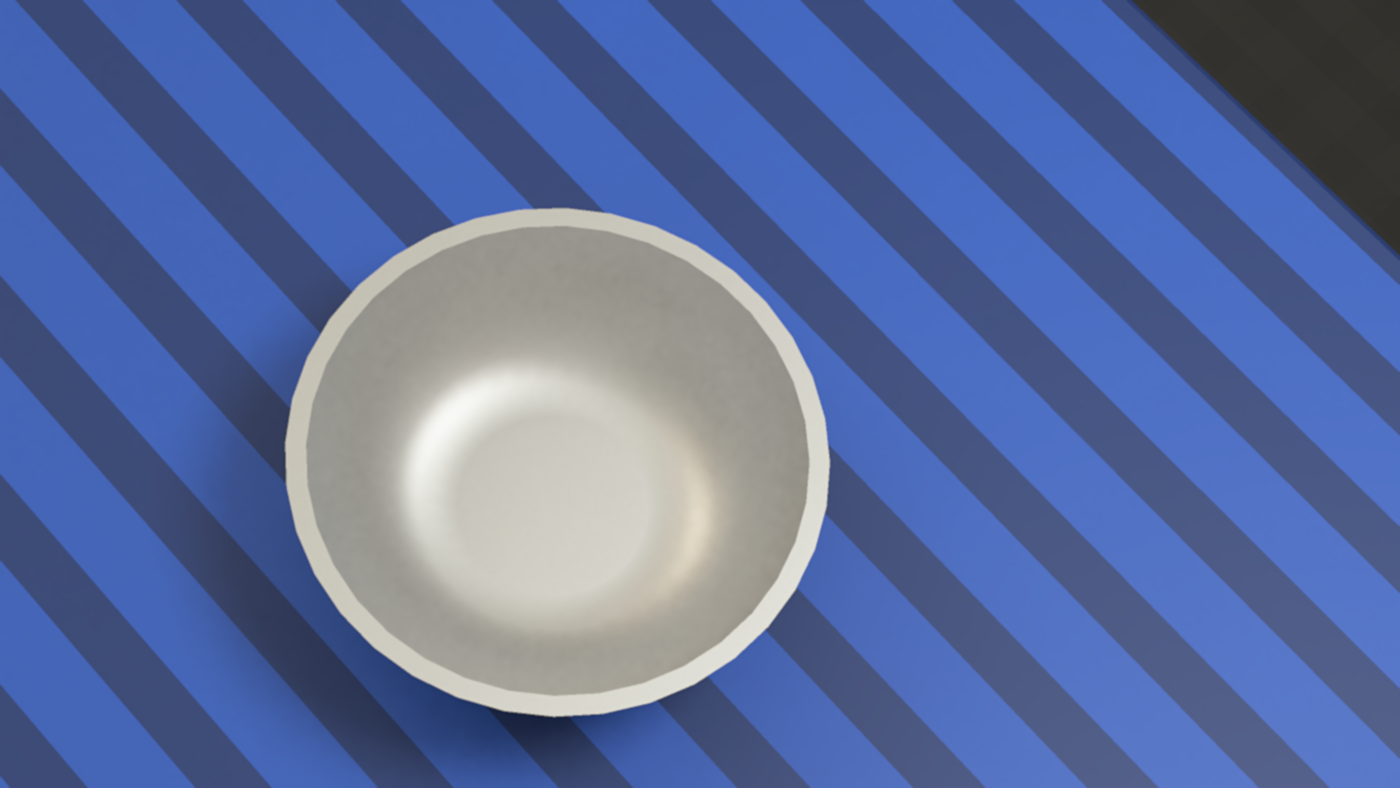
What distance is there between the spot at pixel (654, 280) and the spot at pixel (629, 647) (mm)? about 57 mm
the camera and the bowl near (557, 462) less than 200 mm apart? no
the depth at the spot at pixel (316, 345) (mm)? about 410 mm
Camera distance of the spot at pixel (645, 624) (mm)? about 419 mm
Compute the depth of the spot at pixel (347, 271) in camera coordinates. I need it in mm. about 443 mm
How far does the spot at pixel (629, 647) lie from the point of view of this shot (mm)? about 415 mm
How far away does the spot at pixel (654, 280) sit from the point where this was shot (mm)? about 426 mm
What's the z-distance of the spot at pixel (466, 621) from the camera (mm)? about 417 mm
